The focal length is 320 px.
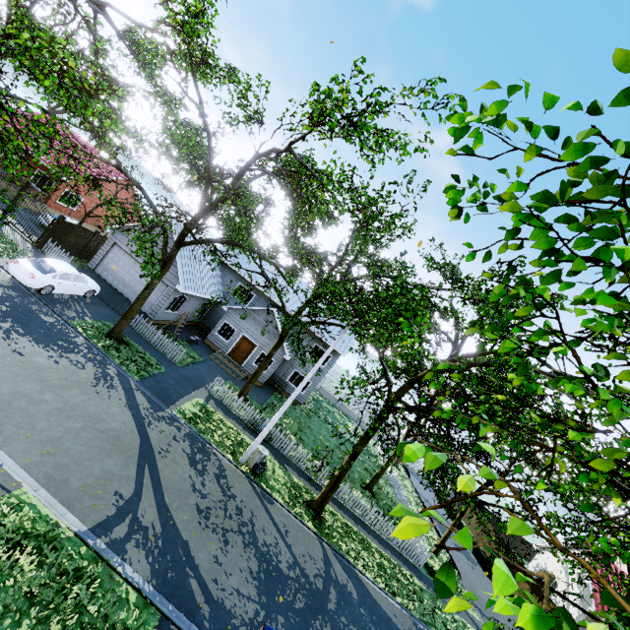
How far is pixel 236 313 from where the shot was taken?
2609 cm

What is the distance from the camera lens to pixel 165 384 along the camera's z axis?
16453mm

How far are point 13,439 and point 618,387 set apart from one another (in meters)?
12.4

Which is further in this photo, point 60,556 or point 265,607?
point 265,607

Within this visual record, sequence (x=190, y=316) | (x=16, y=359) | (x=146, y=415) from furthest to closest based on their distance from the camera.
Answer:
1. (x=190, y=316)
2. (x=146, y=415)
3. (x=16, y=359)

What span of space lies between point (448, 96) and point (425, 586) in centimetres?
2195

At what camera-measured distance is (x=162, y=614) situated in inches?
292

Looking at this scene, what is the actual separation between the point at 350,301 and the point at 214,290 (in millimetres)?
15011

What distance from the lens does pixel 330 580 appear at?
40.2 feet

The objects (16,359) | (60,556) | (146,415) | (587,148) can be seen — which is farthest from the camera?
(146,415)

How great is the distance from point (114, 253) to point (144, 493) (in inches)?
693

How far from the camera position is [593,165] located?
1.44 m

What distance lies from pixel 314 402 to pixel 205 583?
25297 millimetres

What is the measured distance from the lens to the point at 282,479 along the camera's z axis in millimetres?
16109

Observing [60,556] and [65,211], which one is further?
[65,211]

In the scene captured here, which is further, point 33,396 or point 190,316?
point 190,316

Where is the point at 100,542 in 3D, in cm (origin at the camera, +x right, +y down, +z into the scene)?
(-535, 569, 787)

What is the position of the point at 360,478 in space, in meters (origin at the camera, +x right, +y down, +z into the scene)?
(3.46, 12.39, 23.81)

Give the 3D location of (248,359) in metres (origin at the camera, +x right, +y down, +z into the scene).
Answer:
(-5.45, 3.67, 25.84)

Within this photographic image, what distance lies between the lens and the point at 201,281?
24.3 meters

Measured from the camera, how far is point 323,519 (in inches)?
611

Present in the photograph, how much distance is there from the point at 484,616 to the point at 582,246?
85.4 feet

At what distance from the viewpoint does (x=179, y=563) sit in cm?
876
